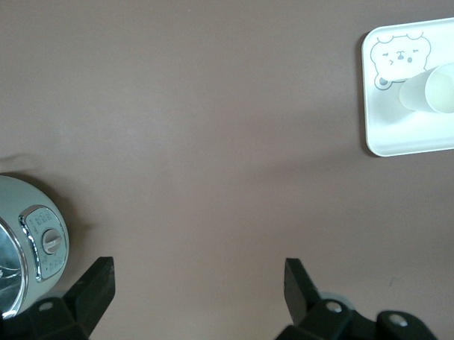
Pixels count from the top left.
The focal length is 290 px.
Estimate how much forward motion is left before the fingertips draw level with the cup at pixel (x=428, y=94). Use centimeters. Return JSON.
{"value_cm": 27}
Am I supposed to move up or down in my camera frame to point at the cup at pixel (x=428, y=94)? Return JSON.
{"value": "up"}
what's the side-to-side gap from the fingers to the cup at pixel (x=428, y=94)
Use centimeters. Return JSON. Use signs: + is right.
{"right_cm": 32}
